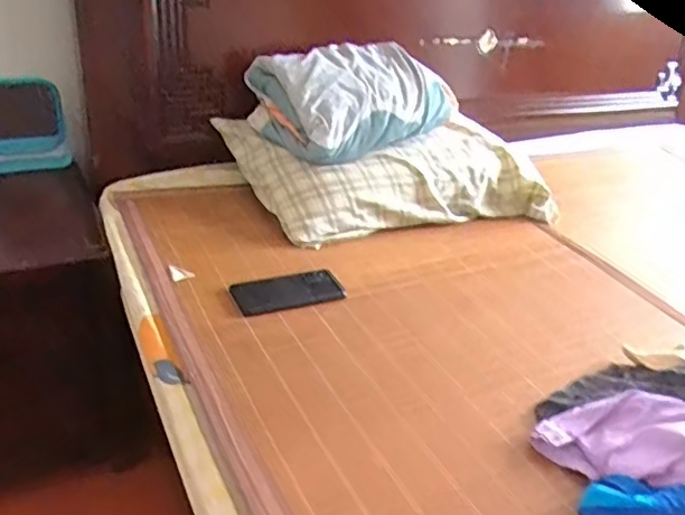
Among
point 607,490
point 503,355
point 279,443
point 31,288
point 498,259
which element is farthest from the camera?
point 498,259

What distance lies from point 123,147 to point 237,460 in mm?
772

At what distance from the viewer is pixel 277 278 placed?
3.147 ft

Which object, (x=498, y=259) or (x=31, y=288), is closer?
(x=31, y=288)

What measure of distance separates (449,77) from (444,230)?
0.458 m

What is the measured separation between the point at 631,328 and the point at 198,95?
874mm

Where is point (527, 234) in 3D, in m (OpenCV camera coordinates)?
(0.342, -0.042, 1.161)

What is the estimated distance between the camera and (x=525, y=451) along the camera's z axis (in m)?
0.701

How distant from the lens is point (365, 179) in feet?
3.619

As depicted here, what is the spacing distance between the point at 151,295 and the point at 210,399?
0.218 meters

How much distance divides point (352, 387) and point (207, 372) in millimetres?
178

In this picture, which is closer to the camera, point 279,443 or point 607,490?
point 607,490

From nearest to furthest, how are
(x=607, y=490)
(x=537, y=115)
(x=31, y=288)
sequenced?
(x=607, y=490) → (x=31, y=288) → (x=537, y=115)

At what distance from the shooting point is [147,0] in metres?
1.082

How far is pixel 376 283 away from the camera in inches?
38.82

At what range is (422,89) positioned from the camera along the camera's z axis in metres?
1.164

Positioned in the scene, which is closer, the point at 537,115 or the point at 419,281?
the point at 419,281

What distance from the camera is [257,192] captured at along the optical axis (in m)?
1.135

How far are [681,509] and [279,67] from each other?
86.1cm

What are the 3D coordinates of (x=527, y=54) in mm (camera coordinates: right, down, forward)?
(446, -489, 1513)

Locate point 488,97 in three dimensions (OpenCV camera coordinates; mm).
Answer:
(358, -391, 1539)

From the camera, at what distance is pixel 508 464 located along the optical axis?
67.9 centimetres

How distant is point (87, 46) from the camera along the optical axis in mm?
1064
